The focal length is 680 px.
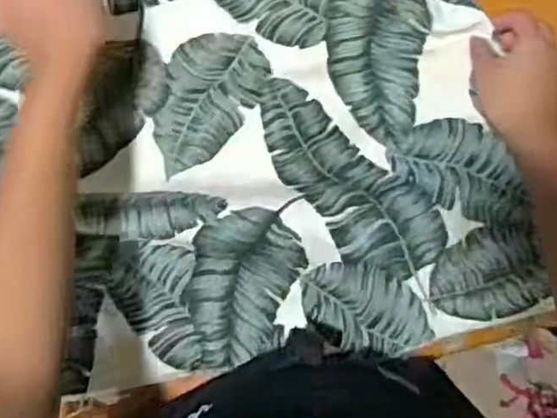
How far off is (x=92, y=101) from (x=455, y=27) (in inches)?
12.54

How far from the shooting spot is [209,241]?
1.816 ft

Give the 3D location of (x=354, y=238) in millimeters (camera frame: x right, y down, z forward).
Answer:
(59, 21, 550)

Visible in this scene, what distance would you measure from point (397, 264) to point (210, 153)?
18.0cm

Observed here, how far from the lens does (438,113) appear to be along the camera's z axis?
1.899 ft

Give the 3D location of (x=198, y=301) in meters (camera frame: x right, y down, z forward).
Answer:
(-0.068, 0.075, 0.592)

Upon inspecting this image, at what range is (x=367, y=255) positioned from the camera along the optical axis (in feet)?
1.807

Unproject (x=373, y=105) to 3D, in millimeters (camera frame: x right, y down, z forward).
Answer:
(79, -88, 574)

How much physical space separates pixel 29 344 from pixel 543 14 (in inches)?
24.22

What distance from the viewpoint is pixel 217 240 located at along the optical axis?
0.548 m

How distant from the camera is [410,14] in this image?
22.77 inches

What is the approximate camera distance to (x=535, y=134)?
1.657ft

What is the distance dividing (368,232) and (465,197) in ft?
0.327

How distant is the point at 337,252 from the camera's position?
0.547m

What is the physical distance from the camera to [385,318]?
57.3 centimetres

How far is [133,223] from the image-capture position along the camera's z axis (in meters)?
0.545

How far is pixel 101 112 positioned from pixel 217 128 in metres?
0.102

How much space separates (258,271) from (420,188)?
150mm
